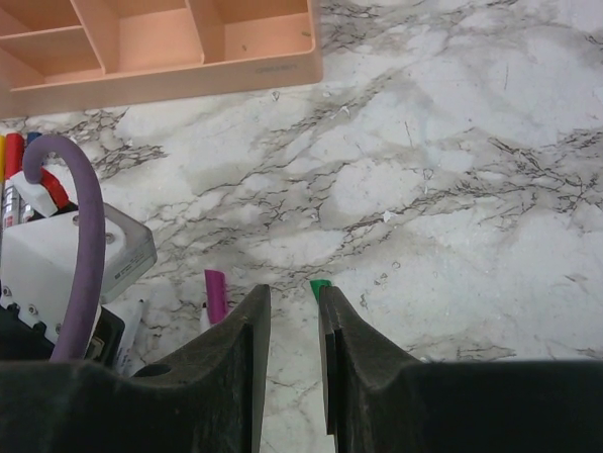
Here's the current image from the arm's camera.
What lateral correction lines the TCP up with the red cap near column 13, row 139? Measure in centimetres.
Left by 25.1cm.
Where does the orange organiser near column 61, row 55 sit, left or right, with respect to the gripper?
Left.
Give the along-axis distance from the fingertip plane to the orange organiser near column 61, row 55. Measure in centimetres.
23.7cm.
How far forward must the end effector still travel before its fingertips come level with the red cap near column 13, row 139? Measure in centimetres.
21.2cm.
